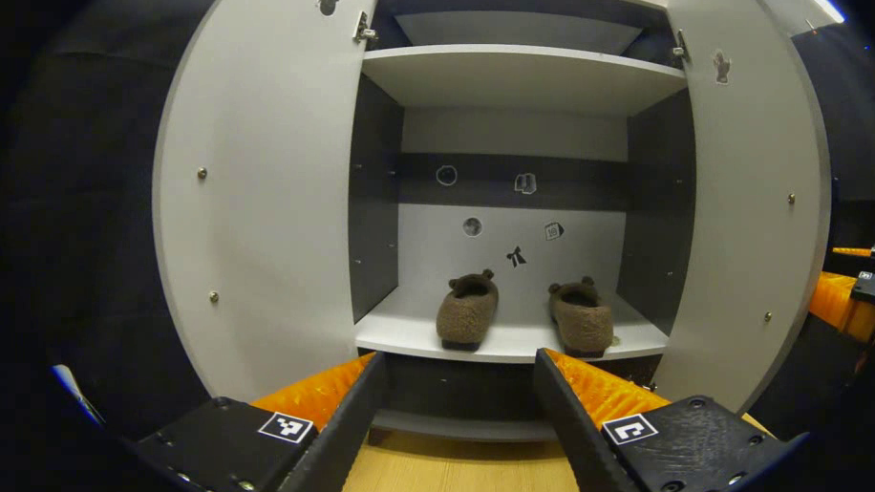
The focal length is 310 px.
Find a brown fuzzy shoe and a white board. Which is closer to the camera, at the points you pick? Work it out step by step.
Brown fuzzy shoe: at (467, 310), depth ≈ 40.4 cm
White board: at (250, 224), depth ≈ 21.5 cm
Comparison: 21.5 < 40.4
Closer to the camera: white board
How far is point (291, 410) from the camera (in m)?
0.080
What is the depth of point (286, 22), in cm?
19.1
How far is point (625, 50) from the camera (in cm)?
50.4
